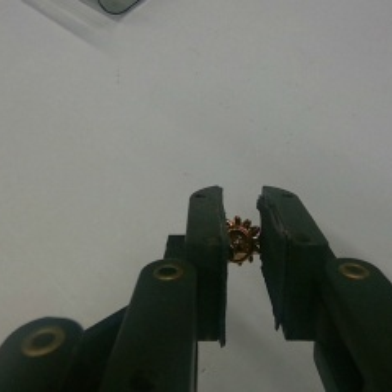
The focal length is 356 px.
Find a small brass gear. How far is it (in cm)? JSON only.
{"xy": [240, 239], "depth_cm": 10.1}
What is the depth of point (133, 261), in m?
0.155
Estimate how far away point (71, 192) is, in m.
0.176
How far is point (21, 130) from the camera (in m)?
0.199
